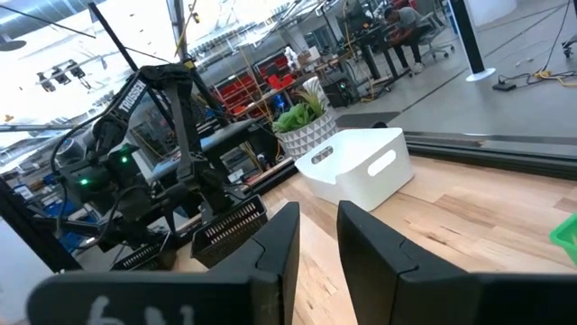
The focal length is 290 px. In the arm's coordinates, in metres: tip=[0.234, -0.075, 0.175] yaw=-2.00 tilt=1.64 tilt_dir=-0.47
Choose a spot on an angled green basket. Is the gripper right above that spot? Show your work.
Angled green basket: at (563, 235)
Going straight down, the gripper lands: below the image
Error right in the image ≈ 0.143 m
Error up in the image ≈ 0.093 m
Image right, in the arm's axes = (cos(yaw), sin(yaw)) = (cos(-2.00), sin(-2.00)) = (-0.416, -0.909)
Image up, in the arm's axes = (-sin(yaw), cos(yaw)) = (0.909, -0.416)
Move = error right × image right + error up × image up = 0.143 × (-0.416, -0.909) + 0.093 × (0.909, -0.416) = (0.025, -0.169) m
New position = tip + move = (0.234, -0.075) + (0.025, -0.169) = (0.259, -0.244) m
Length of the move = √(0.025² + (-0.169)²) = 0.171 m
Lined up (within 0.02 m)? 0.171 ≥ 0.02, so no
